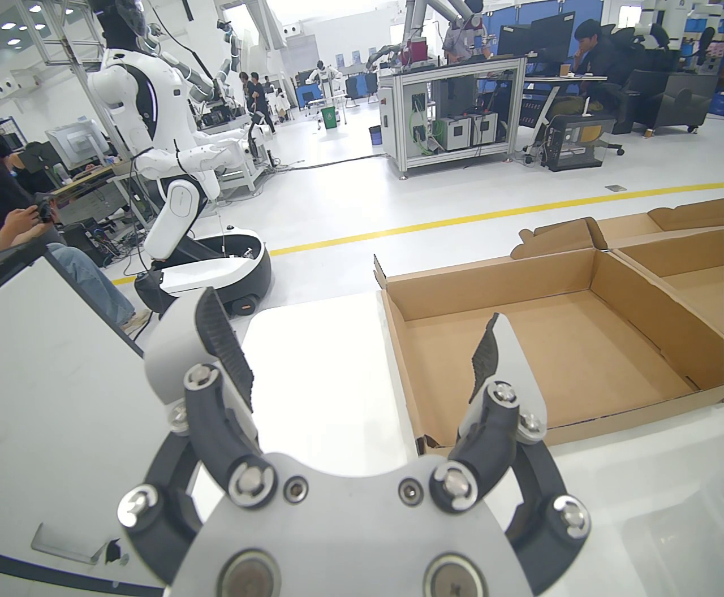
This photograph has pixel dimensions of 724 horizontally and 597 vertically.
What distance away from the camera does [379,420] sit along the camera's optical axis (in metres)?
0.321

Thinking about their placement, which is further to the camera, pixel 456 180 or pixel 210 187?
pixel 456 180

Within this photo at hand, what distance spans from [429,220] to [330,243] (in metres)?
0.790

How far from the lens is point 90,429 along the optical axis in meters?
0.391

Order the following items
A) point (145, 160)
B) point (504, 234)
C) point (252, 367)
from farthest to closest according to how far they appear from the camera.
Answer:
1. point (504, 234)
2. point (145, 160)
3. point (252, 367)

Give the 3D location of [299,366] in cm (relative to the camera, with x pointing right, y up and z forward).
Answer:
(-7.7, -9.2, 39.3)

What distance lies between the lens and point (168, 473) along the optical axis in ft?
0.229

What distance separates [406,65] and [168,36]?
2806 mm

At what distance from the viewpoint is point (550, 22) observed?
6.447 feet

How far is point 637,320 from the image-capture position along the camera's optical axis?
0.322m

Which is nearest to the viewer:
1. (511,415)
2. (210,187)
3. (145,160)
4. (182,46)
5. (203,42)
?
(511,415)

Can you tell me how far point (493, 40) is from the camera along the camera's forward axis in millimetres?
2694

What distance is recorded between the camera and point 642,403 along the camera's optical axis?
25.8 centimetres

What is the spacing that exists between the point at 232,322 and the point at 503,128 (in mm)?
3255

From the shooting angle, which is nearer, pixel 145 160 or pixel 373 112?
pixel 145 160

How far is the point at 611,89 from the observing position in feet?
7.262

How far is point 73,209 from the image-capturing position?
2599 mm

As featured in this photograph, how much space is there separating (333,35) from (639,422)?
668.2 cm

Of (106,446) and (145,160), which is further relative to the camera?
(145,160)

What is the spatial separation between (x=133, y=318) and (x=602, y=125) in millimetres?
4069

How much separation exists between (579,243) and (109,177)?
14.255ft

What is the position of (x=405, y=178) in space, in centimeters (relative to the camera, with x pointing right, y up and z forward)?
(55.8, 130.1, 282.4)

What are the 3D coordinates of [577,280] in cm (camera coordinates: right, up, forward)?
(33.6, 3.4, 39.1)
